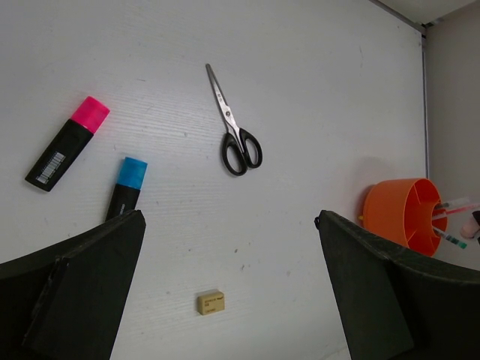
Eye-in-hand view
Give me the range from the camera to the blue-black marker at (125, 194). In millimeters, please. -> about 318 mm
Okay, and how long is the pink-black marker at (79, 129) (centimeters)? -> about 10.3 cm
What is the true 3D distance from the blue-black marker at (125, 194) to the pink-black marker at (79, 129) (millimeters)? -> about 80 mm
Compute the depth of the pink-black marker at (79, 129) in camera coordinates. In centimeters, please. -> about 29.4 cm
